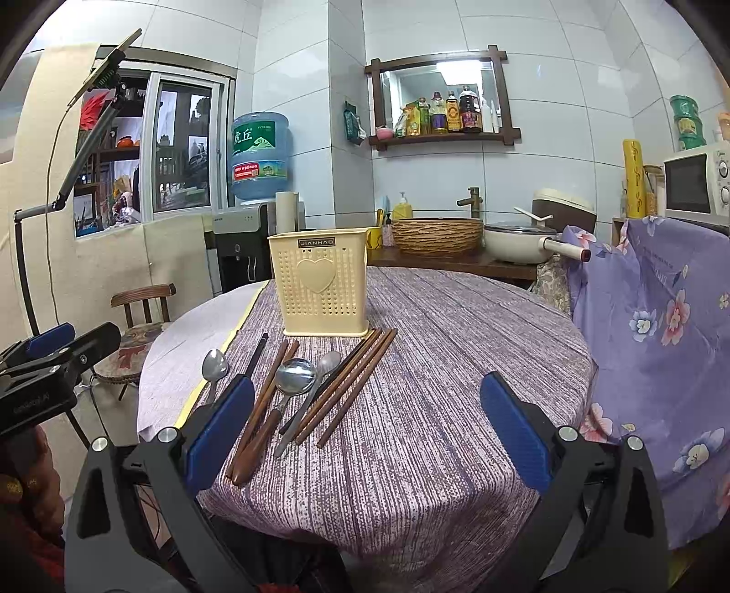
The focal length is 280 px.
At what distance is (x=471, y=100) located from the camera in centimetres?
99.4

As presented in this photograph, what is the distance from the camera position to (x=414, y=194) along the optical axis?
135.4 centimetres

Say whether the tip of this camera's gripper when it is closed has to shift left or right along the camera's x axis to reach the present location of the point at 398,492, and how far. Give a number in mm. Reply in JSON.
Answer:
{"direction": "right", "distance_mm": 21}

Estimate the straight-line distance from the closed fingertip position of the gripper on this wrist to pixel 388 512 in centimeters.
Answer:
10.4

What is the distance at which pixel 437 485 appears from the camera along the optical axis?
6.21 inches

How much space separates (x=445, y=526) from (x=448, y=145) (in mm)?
1439

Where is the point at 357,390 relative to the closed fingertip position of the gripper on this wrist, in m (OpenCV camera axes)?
(-0.010, 0.064, 0.154)

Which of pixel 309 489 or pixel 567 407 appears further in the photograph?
pixel 567 407

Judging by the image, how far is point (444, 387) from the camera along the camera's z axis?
11.02 inches

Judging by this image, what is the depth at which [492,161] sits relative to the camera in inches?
44.82

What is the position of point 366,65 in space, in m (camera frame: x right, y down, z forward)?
(0.005, -1.304, 1.209)

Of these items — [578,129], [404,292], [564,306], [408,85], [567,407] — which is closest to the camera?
[567,407]

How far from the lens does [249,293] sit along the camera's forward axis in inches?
25.81

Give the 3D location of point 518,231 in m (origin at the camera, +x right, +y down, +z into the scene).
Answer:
(0.497, -0.203, 0.799)

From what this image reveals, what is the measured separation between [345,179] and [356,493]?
1.215m

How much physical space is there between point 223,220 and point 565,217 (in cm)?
137.8

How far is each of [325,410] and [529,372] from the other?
0.772 ft

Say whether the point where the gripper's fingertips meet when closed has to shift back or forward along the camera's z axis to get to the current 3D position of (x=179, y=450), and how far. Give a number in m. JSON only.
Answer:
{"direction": "back", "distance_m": 0.071}

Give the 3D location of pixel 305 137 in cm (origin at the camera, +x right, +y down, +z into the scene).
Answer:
(-26.6, -69.5, 109.0)

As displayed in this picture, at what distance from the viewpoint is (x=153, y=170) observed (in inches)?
32.19

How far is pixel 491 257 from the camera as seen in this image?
0.976 meters

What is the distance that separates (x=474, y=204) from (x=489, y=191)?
0.133m

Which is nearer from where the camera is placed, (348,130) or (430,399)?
(430,399)

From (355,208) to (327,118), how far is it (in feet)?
1.476

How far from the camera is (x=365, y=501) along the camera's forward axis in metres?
0.150

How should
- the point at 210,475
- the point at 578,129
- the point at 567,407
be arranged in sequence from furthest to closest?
the point at 578,129 > the point at 567,407 > the point at 210,475

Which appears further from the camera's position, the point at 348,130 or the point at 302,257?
the point at 348,130
